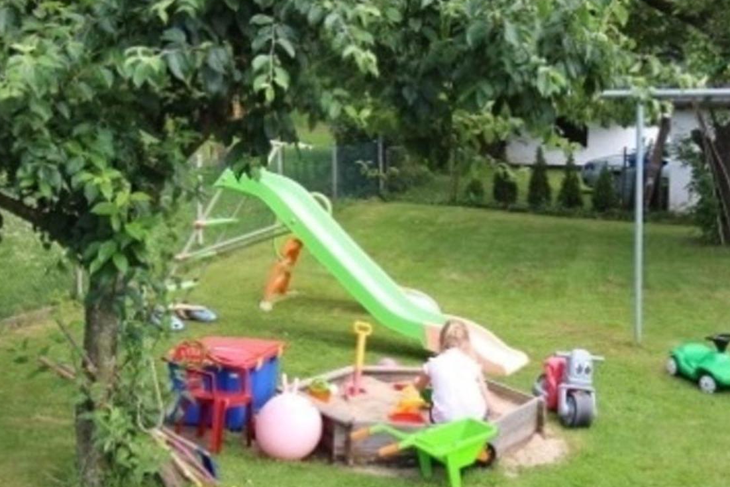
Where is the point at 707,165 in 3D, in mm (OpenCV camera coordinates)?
(5153, -1168, 15717)

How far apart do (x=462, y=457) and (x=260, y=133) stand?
7.21 feet

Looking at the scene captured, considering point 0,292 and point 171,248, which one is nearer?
point 171,248

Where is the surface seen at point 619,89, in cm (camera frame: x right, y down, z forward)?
(135, -82, 557)

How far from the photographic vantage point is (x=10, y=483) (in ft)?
18.8

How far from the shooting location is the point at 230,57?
4459mm

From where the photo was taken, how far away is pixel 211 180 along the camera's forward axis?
5.65 m

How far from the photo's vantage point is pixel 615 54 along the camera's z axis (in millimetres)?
4859

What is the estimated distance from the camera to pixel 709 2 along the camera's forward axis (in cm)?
1337

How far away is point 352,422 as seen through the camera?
6241 millimetres

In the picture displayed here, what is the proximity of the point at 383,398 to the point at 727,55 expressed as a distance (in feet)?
25.2

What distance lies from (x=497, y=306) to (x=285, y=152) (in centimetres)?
702

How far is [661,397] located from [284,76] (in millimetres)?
4884

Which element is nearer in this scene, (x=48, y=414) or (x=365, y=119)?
(x=365, y=119)

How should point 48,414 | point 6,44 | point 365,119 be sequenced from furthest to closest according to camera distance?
point 48,414, point 365,119, point 6,44

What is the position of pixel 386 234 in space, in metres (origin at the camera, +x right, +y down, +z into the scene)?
(0.35, -0.15, 17.03)

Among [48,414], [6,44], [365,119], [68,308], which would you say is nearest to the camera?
[6,44]

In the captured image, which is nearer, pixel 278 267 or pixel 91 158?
pixel 91 158

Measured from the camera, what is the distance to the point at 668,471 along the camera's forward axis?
6.16 meters

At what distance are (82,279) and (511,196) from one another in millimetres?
13260

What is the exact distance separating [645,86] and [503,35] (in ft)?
3.78

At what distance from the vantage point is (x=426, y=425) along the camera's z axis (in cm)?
664

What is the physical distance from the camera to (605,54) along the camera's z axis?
15.7ft
